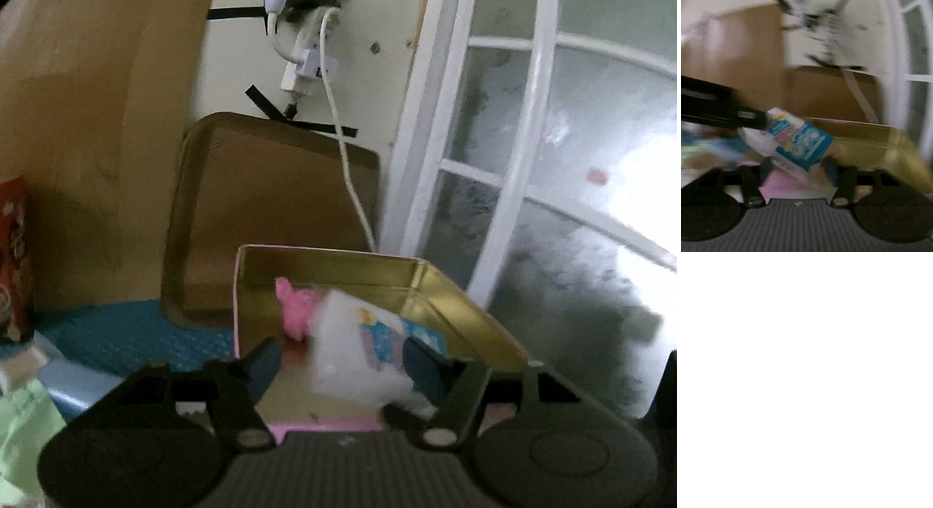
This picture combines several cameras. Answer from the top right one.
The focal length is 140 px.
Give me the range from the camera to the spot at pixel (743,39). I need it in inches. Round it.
Looks like 18 inches.
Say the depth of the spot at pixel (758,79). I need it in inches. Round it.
20 inches or so.
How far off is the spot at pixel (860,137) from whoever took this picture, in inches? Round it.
It's roughly 17 inches from the lens.
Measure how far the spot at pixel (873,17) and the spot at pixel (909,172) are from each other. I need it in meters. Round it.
Looks like 0.59 meters.
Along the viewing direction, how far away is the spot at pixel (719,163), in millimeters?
Approximately 225 millimeters.
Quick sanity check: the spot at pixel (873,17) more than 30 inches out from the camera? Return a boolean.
False
